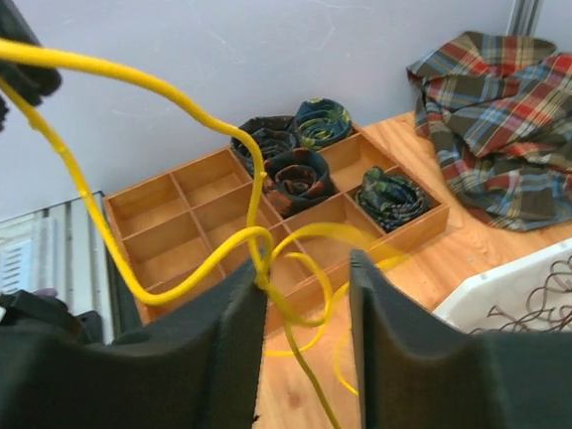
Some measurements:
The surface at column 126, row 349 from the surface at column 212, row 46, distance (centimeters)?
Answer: ~54.5 centimeters
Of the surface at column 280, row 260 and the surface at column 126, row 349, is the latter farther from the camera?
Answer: no
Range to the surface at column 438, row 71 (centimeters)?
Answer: ~64.3 centimeters
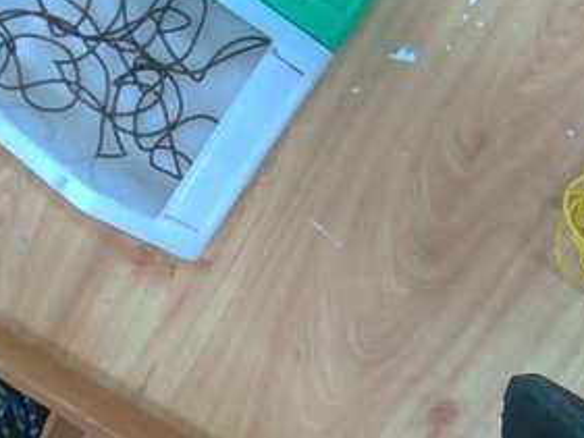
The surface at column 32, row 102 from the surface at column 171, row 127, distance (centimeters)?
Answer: ~7.7 centimeters
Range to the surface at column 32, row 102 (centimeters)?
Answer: ~47.2 centimeters
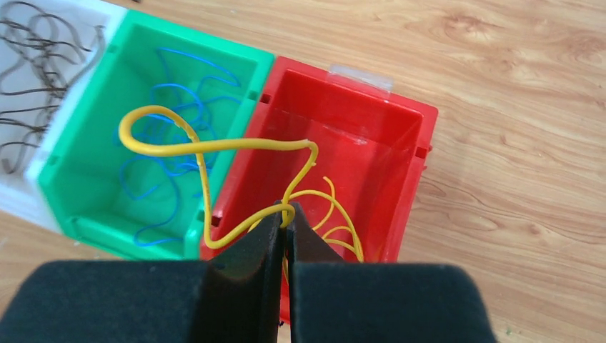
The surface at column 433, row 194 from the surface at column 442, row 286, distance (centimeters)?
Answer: ~26.4 centimeters
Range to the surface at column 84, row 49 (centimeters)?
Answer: ~25.2 centimeters
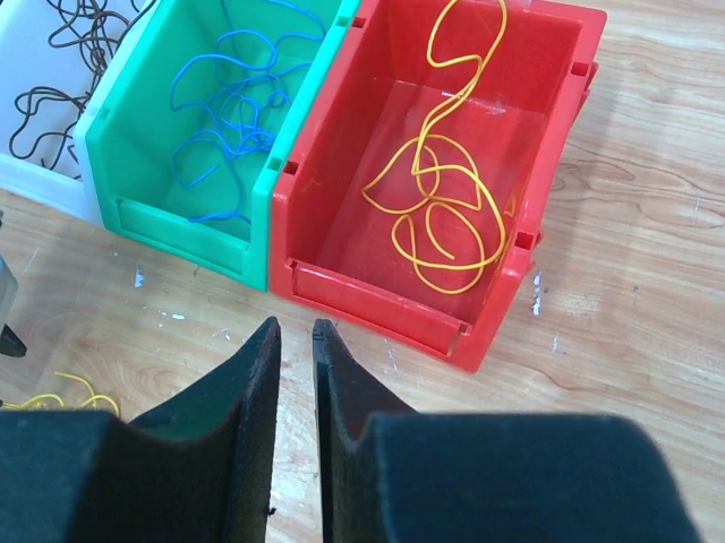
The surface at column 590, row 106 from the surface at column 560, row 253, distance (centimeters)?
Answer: ~9.8 centimeters
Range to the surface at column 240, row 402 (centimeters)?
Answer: ~8.2 centimeters
